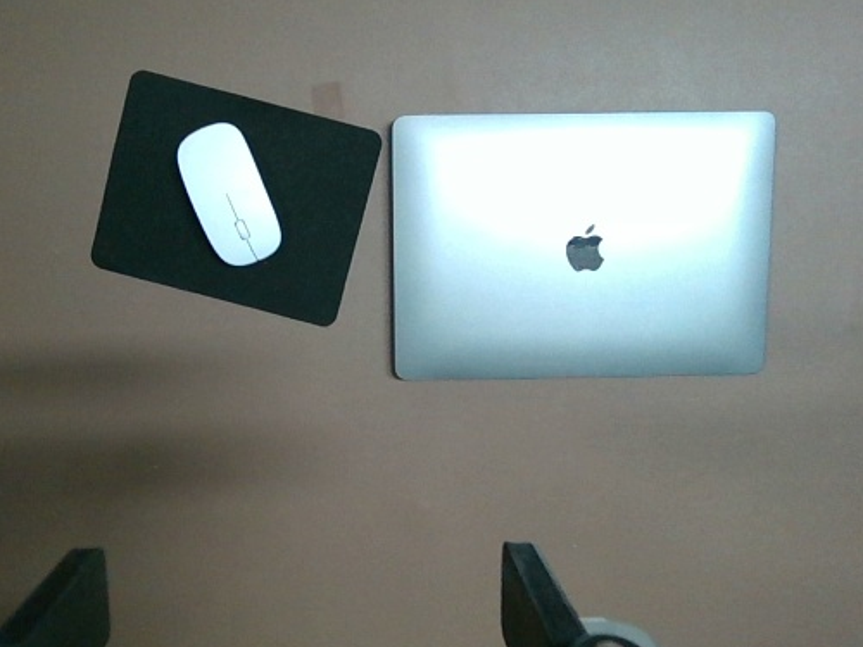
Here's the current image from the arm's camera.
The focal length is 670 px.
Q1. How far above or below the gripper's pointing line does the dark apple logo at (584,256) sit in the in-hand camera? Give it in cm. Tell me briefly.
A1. Looks like 7.1 centimetres up.

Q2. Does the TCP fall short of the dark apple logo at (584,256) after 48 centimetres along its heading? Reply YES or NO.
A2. NO

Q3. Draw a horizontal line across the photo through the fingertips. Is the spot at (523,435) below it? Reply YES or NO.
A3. NO.

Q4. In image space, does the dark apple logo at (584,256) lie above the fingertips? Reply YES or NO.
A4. YES.

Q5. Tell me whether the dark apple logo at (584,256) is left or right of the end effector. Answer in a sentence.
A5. For the dark apple logo at (584,256), it's right.

